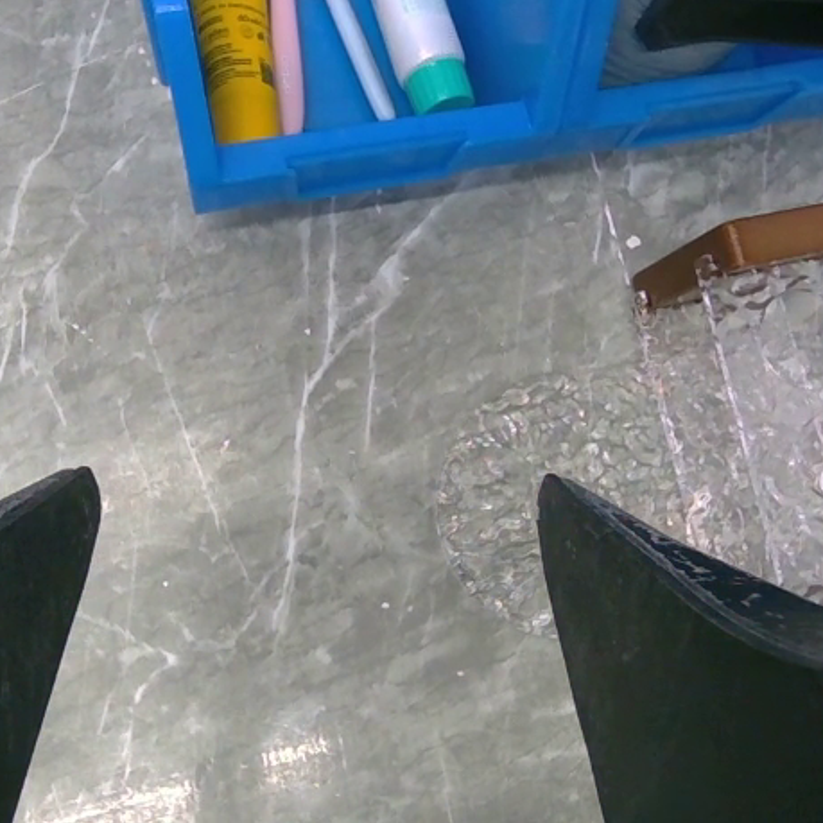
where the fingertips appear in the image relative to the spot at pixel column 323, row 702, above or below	Above.
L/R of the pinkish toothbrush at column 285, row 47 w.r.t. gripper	Left.
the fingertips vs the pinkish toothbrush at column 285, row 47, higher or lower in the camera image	Lower.
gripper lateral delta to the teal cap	Right: 4.5 cm.
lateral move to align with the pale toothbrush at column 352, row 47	Right: 0.6 cm.
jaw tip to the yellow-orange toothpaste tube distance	25.2 cm.
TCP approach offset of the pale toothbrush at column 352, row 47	26.8 cm.
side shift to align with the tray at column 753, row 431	Right: 20.0 cm.
